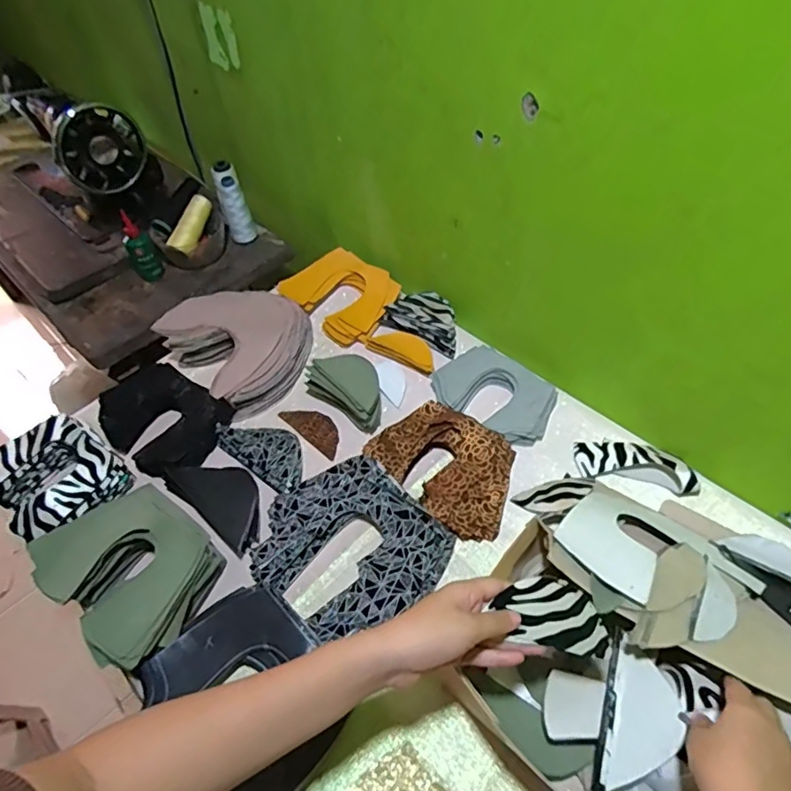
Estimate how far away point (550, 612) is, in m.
0.43
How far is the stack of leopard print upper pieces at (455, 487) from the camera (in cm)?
66.8
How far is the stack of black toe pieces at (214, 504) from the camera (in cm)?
66.3
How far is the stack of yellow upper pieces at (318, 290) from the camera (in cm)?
86.5
